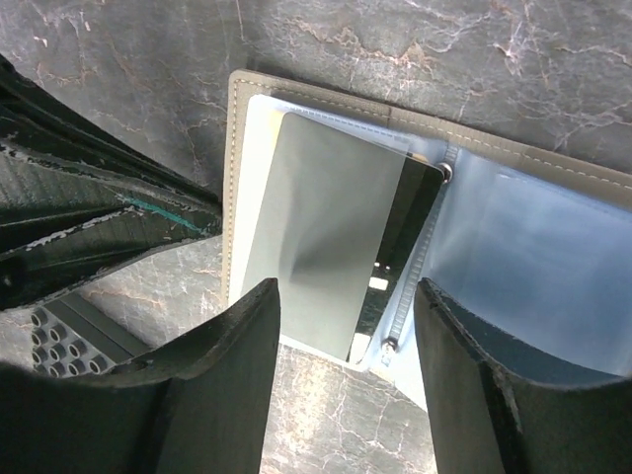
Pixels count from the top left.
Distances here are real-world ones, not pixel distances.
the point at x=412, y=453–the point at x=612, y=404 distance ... 0.165 meters
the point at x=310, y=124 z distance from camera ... 0.136 meters
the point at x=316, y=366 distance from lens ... 0.194 meters
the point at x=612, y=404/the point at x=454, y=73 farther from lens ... the point at x=454, y=73
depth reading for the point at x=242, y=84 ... 0.161 meters
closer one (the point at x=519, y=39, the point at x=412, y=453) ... the point at x=519, y=39
